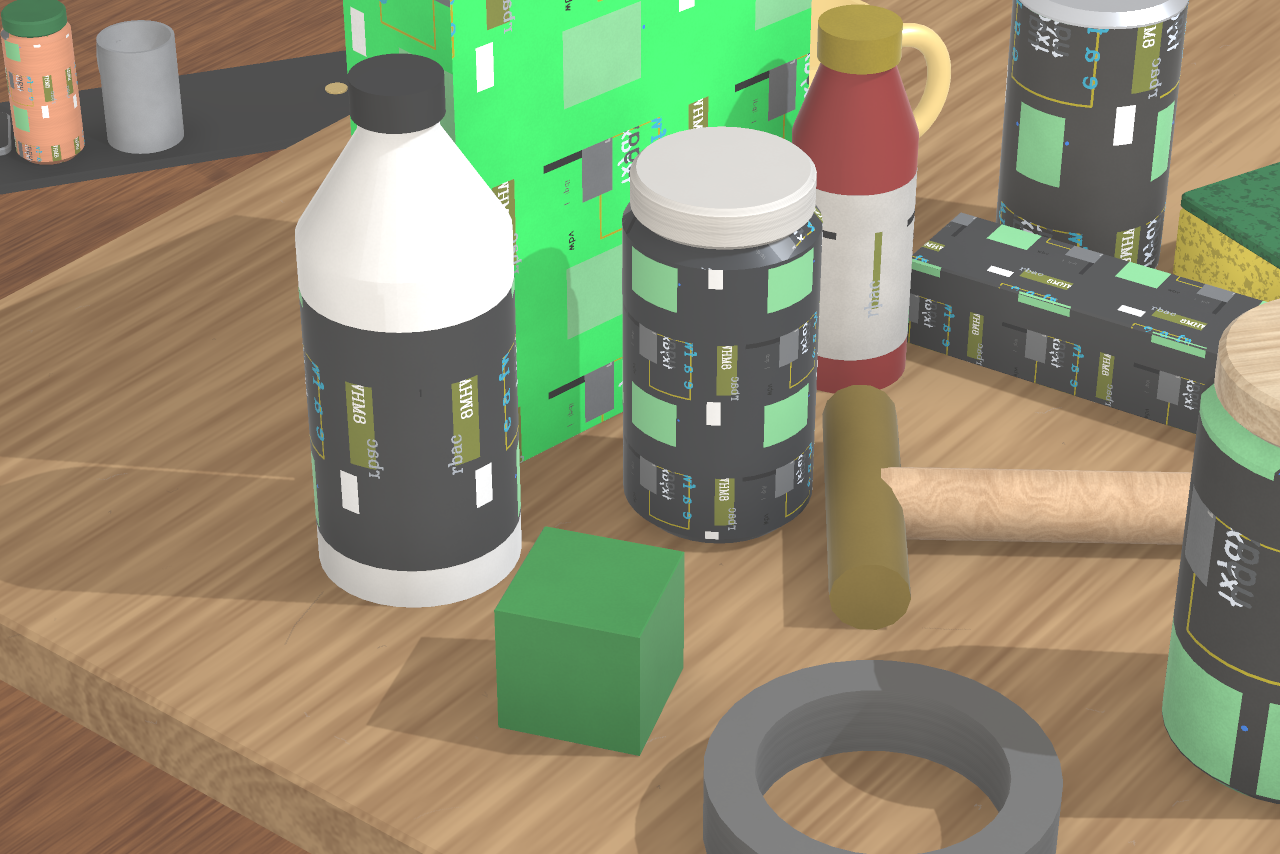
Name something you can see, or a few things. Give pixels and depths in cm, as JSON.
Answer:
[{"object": "hammer", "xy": [960, 507], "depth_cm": 97.2}, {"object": "jar", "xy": [720, 333], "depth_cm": 93.4}]

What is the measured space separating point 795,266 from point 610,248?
4.08 inches

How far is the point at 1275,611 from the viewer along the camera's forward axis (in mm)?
830

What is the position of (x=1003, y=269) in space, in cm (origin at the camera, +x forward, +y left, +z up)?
(107.2, -13.6, 5.9)

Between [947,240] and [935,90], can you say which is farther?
[935,90]

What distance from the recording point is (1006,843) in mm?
821

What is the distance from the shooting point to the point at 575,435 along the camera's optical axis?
1045mm

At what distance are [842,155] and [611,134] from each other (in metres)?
0.085

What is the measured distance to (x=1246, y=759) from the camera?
86.1 centimetres

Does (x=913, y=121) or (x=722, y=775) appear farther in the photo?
(x=913, y=121)

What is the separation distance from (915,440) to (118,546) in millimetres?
288

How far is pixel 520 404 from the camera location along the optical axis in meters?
1.015

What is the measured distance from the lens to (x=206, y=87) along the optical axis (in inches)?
105.89

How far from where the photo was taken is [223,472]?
3.361 ft

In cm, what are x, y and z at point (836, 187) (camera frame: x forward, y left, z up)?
(102.2, -7.0, 8.6)

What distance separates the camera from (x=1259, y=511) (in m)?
0.817

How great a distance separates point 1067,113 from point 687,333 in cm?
22.6

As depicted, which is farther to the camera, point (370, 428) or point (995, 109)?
point (995, 109)
